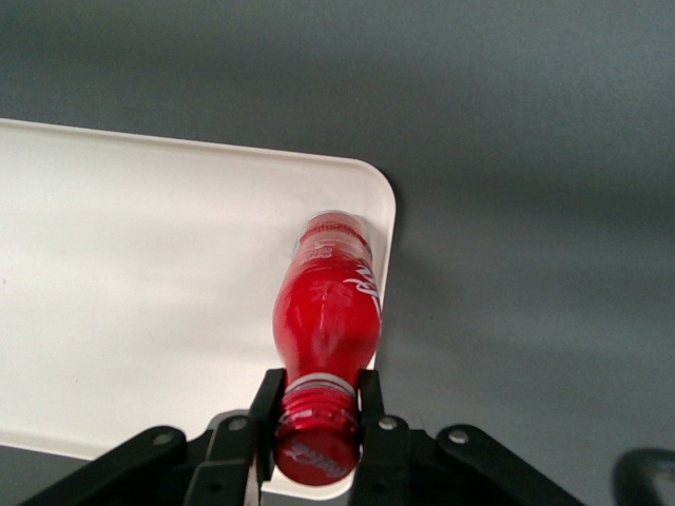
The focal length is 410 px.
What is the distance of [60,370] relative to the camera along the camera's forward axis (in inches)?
12.78

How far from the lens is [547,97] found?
0.902 feet

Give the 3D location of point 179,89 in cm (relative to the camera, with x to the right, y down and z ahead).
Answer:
(-11.7, -11.9, 29.1)

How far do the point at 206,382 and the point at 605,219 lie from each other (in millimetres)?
320

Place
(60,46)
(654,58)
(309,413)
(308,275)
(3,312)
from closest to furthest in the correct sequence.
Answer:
(309,413) → (308,275) → (654,58) → (60,46) → (3,312)

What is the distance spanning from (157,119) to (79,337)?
0.183 meters

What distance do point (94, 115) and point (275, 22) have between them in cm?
15.0

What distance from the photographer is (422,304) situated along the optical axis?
0.300 meters

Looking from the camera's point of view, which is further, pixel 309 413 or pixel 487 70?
pixel 487 70

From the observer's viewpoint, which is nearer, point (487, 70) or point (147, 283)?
point (487, 70)

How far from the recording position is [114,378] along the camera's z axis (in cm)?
32.3

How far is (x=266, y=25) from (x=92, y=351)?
0.923 feet

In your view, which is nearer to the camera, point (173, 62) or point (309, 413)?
point (309, 413)

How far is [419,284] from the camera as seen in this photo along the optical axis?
29.8 centimetres

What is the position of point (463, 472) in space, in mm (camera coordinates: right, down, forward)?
(28, 51, 93)

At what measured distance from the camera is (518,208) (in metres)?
0.286

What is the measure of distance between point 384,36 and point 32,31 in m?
0.255

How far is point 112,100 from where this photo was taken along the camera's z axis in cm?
29.5

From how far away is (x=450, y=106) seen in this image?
28.0 cm

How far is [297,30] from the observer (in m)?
0.281

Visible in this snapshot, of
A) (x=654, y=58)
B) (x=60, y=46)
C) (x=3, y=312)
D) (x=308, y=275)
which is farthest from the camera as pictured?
(x=3, y=312)

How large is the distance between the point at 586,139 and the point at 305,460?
0.912 ft

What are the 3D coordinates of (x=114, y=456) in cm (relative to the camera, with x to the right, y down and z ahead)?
(-5.4, 4.9, 9.6)
